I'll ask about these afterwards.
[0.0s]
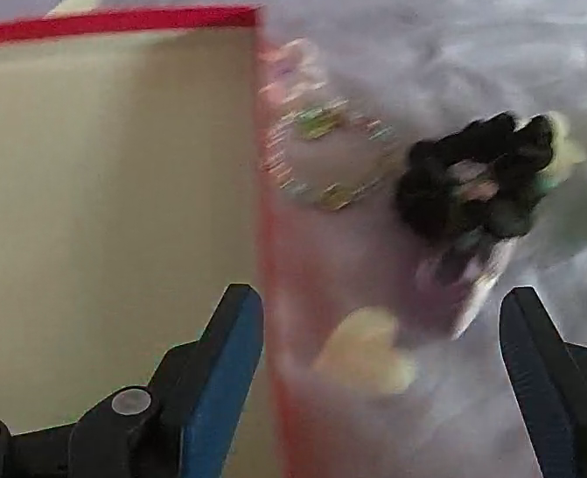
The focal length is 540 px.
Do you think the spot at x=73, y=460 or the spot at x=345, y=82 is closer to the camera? spot at x=73, y=460
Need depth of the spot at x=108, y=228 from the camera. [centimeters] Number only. 23
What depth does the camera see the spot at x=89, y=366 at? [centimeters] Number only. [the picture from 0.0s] 20
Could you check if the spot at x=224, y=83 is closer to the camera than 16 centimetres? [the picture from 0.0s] No
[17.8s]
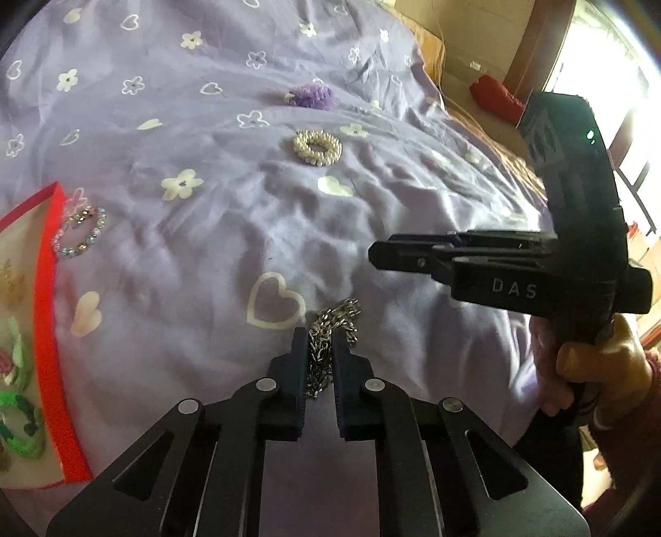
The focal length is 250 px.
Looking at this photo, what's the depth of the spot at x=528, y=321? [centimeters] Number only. 18
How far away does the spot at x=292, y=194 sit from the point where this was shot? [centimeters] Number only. 22
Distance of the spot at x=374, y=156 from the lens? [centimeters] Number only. 29
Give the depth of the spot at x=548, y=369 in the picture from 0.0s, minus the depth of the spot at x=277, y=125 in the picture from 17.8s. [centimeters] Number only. -20
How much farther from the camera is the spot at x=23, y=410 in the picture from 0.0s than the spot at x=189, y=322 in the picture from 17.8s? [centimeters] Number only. 5
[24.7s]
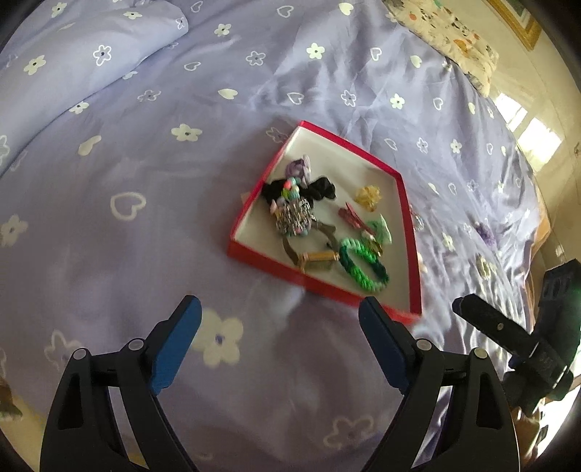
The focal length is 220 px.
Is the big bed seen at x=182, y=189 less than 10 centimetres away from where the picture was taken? No
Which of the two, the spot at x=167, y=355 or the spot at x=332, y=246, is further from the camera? spot at x=332, y=246
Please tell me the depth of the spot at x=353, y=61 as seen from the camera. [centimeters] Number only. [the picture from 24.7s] 38
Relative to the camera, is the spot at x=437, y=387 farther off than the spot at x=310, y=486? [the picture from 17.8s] Yes
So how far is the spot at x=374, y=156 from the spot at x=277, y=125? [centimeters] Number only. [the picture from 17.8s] 13
